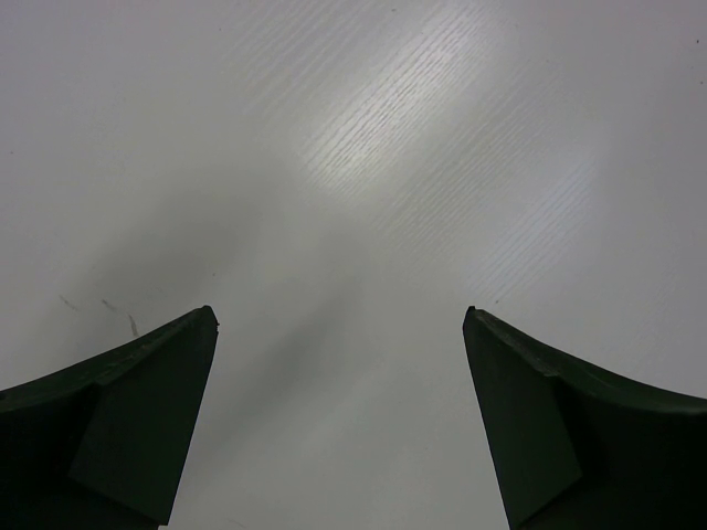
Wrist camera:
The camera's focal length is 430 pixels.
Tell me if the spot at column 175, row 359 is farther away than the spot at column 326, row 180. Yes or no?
No.
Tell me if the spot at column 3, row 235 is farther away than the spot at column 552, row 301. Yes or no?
No.
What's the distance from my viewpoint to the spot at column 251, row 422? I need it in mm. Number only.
283
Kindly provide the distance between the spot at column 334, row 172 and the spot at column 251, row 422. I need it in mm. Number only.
170
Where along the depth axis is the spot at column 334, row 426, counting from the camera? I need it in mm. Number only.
292
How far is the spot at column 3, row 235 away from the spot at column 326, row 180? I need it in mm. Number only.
185
